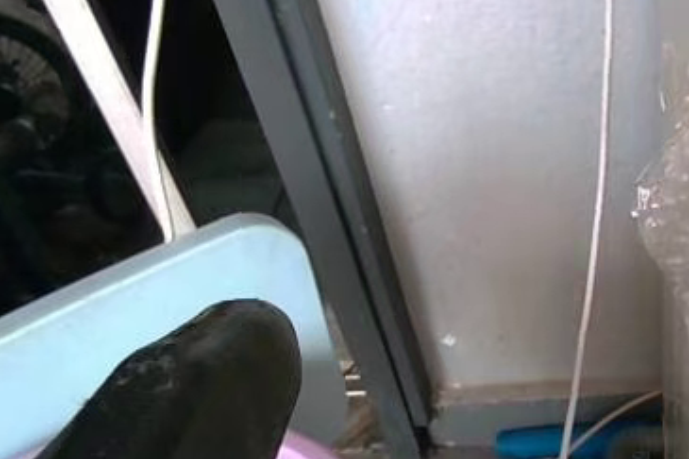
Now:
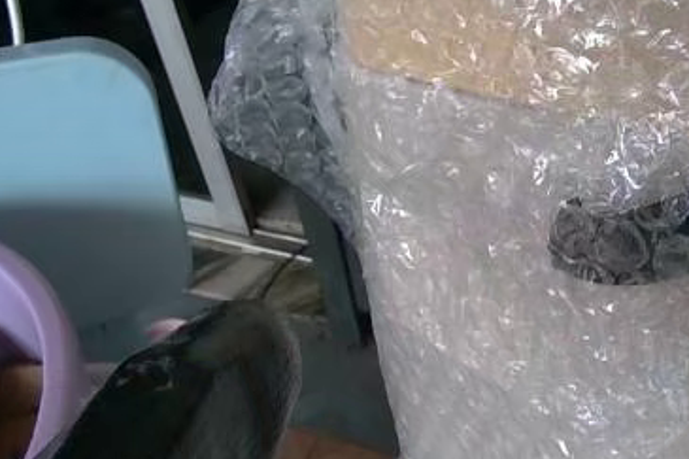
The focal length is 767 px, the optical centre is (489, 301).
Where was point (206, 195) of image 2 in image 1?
hidden
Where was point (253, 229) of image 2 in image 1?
hidden
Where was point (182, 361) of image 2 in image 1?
on the gripper
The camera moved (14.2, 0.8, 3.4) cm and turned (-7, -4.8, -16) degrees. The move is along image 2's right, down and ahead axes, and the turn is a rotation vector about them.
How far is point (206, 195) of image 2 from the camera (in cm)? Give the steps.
Same point in image 1: hidden, so can't triangulate
Depth ≈ 115.9 cm
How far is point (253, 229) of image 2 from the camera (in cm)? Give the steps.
Same point in image 1: hidden, so can't triangulate
Depth ≈ 111.5 cm
